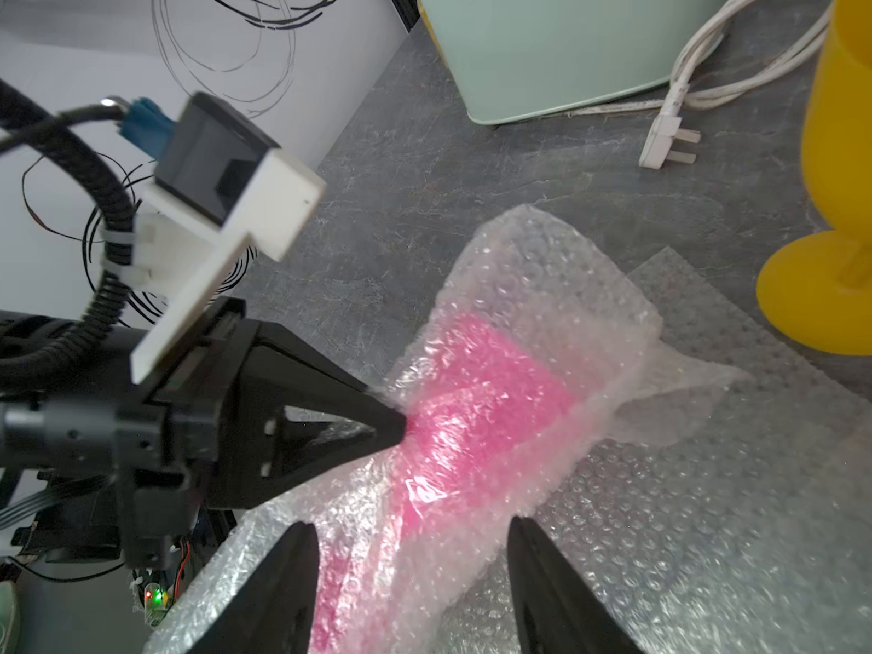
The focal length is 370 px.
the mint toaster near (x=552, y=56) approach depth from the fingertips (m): 0.314
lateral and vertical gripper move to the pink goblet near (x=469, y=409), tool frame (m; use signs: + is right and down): (+0.026, +0.022)
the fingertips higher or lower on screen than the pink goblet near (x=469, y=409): lower
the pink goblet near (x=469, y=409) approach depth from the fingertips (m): 0.077
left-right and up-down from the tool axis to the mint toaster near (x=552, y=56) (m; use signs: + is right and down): (+0.115, -0.141)
